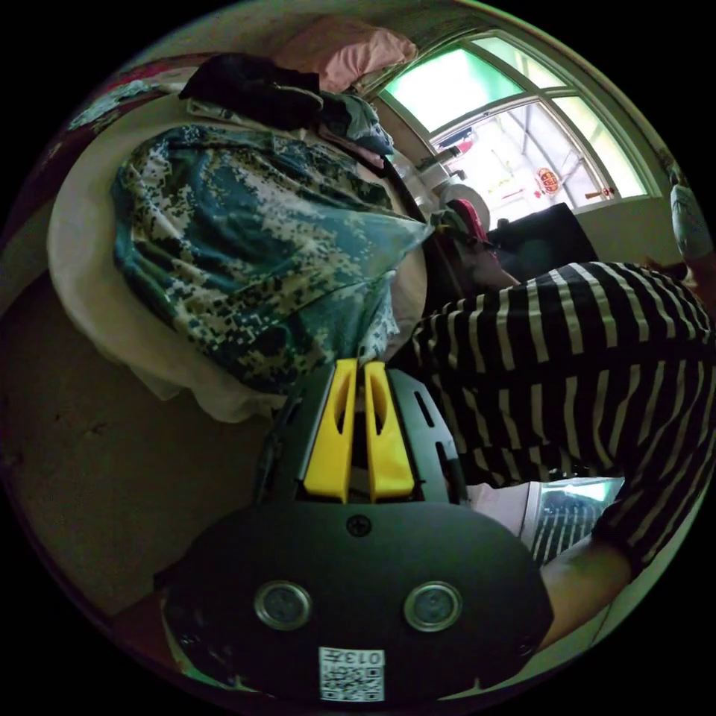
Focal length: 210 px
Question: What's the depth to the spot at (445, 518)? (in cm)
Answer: 4.7 centimeters

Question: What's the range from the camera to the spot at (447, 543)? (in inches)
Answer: 1.6 inches

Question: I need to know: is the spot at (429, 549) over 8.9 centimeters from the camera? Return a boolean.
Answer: False

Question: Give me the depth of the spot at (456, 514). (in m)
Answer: 0.047 meters

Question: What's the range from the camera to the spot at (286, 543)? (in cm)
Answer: 4.1 centimeters

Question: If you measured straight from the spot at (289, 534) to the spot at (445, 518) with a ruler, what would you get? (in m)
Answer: 0.043 meters

